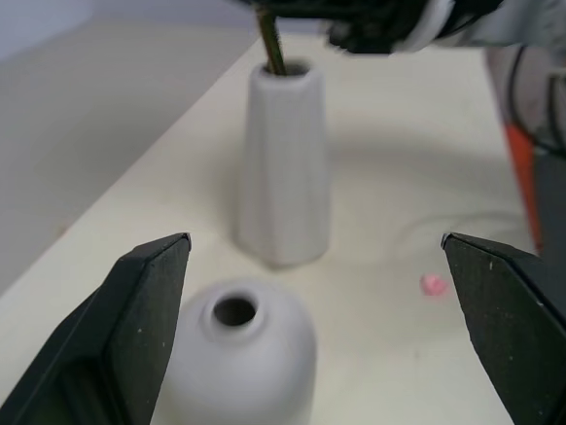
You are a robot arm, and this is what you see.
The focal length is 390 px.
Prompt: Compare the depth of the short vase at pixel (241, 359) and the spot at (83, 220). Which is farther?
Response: the spot at (83, 220)

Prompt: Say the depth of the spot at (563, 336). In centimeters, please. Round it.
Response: 6 cm

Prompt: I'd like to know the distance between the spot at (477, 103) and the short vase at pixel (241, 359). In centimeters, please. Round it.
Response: 50 cm

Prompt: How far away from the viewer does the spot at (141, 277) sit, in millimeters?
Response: 71 mm

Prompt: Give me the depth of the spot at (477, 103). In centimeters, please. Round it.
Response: 51 cm

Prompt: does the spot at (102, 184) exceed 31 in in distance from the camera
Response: no

